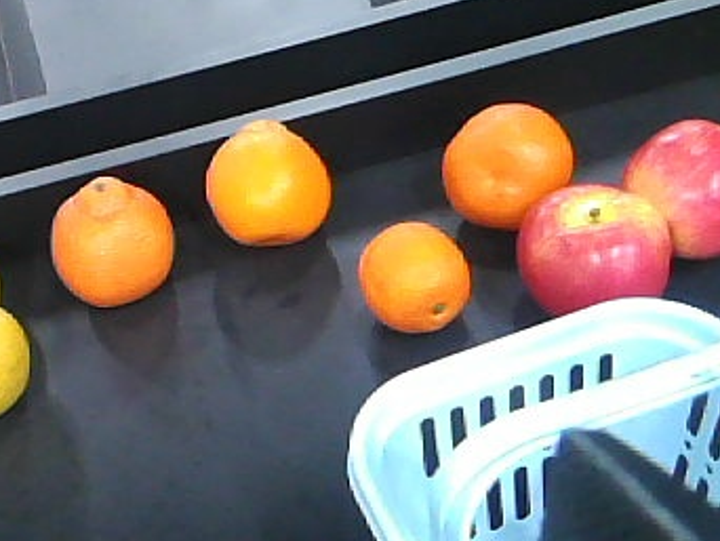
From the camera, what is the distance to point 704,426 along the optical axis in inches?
20.67

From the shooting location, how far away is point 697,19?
2.847ft

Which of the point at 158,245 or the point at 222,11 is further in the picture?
the point at 222,11

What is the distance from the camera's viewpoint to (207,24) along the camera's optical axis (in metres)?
1.05

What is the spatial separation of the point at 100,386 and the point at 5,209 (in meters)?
0.17

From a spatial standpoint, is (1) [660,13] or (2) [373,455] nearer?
(2) [373,455]

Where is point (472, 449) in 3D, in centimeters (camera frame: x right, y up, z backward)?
(3.8, -6.2, -37.0)

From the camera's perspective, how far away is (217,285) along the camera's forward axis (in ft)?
2.55

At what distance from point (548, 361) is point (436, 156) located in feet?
1.24

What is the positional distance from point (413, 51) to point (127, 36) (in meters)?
0.32

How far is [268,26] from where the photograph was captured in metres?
1.04

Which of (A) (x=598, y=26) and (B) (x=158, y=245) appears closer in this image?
(B) (x=158, y=245)

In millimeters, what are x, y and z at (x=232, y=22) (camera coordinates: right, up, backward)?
(-129, 254, -1052)

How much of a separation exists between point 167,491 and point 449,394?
0.762 ft

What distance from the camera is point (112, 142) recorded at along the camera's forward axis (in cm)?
89.1

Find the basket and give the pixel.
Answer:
(422, 417)

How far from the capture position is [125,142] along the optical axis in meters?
0.90

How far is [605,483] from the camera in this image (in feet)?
0.35
